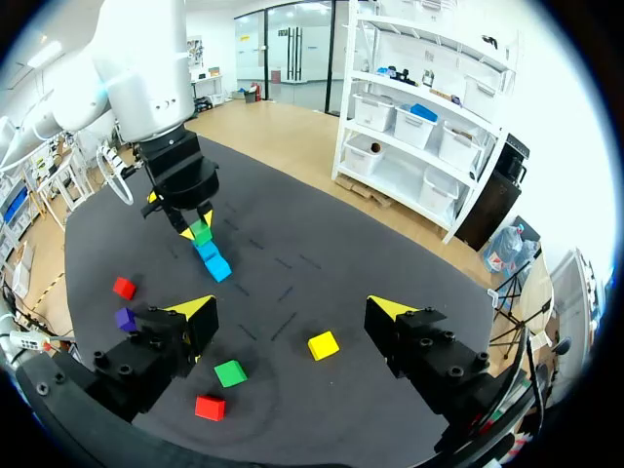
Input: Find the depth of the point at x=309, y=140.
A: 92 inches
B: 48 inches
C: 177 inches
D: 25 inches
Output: A: 92 inches
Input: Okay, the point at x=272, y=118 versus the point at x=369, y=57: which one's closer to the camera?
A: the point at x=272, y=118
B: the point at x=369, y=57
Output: B: the point at x=369, y=57
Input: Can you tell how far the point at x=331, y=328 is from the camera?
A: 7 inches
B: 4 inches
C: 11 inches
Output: C: 11 inches
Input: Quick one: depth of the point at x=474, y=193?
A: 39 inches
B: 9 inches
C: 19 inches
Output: A: 39 inches
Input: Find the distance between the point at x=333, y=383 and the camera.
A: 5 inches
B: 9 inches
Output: B: 9 inches
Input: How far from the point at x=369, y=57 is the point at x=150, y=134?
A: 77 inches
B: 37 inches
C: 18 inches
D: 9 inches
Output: A: 77 inches
